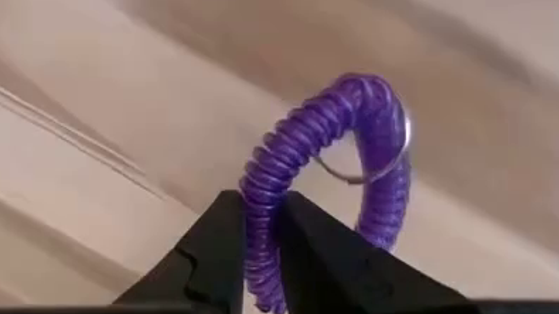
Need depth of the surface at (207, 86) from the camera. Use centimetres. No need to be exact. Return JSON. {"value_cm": 14}
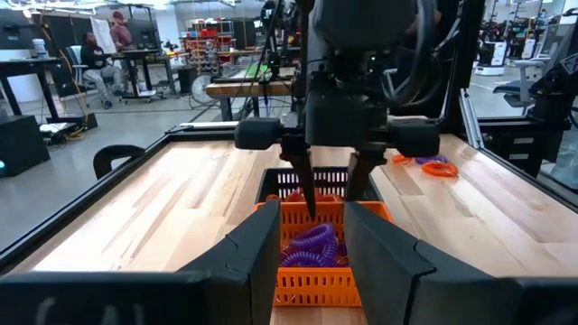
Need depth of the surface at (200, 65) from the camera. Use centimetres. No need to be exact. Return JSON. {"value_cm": 384}
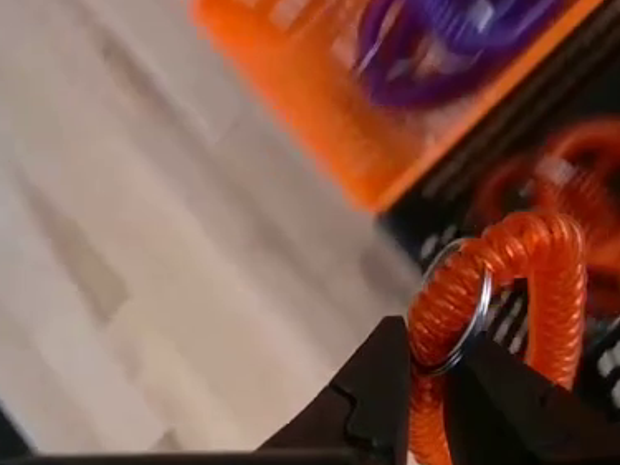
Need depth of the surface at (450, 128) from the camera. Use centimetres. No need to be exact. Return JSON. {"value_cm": 18}
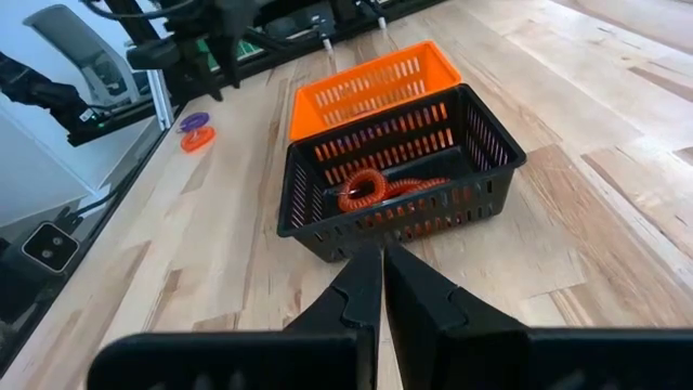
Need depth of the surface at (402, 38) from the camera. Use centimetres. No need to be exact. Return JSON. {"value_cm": 56}
